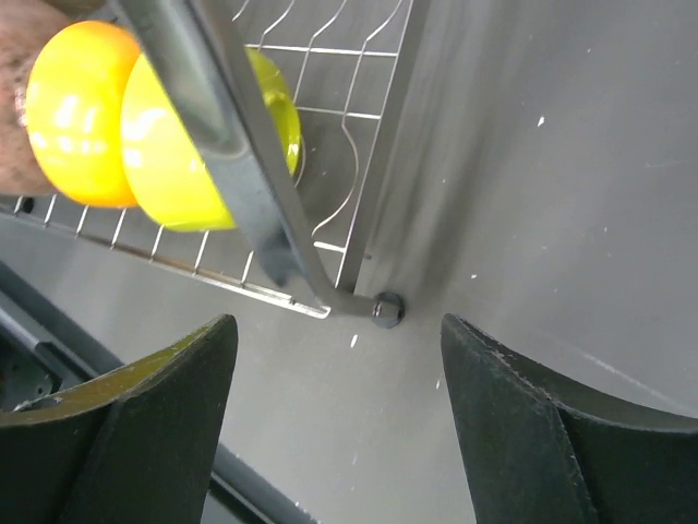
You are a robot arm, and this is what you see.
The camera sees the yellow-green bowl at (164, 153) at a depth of 20 cm.
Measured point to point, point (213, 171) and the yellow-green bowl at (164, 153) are 9 cm apart.
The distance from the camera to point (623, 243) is 24 cm.
